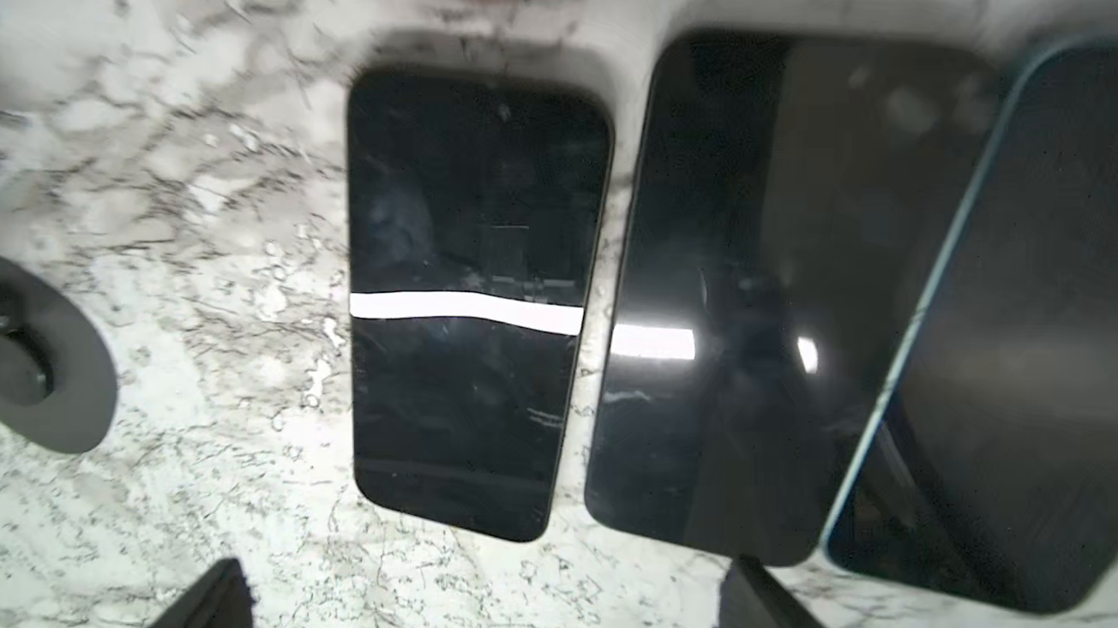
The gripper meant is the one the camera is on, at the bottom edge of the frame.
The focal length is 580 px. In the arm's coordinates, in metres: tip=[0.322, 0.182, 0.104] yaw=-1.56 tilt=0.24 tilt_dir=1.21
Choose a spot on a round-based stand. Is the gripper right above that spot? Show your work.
Round-based stand: pixel (39, 375)
Going straight down, the gripper lands at: (538, 344)
Offset right in the image ≈ -0.193 m
Offset up in the image ≈ -0.039 m
Image right, in the arm's axes = (cos(yaw), sin(yaw)) = (cos(-1.56), sin(-1.56)) = (0.011, -1.000)
Image up, in the arm's axes = (-sin(yaw), cos(yaw)) = (1.000, 0.011)
Move = offset right * image right + offset up * image up = -0.193 * (0.011, -1.000) + (-0.039) * (1.000, 0.011) = (-0.041, 0.193) m
Target = tip + move = (0.322, 0.182) + (-0.041, 0.193) = (0.281, 0.375) m
Distance to move = sqrt((-0.041)^2 + 0.193^2) = 0.197 m
Lined up (within 0.02 m)? 0.197 >= 0.02, so no
